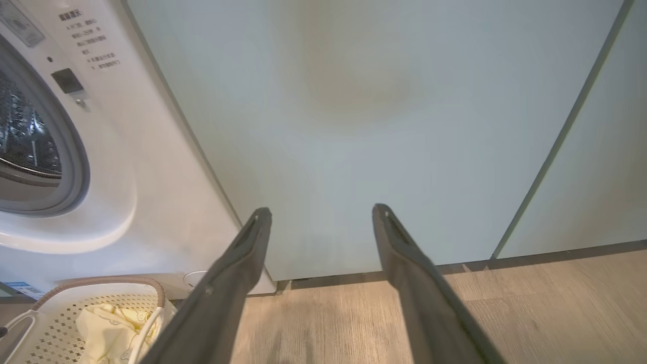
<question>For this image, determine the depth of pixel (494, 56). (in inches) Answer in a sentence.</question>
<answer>I'd estimate 8.6 in.</answer>
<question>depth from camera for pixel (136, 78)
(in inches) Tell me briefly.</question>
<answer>Estimated at 8.6 in.</answer>
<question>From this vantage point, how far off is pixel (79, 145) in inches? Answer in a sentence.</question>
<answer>Its depth is about 11.2 in.</answer>
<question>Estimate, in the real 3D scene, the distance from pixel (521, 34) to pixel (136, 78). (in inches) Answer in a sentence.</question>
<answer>They're about 13.6 in apart.</answer>
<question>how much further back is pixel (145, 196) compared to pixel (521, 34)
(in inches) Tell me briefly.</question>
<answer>4.3 in more distance.</answer>
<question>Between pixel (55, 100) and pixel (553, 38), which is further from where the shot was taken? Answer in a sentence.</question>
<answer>I think pixel (55, 100).</answer>
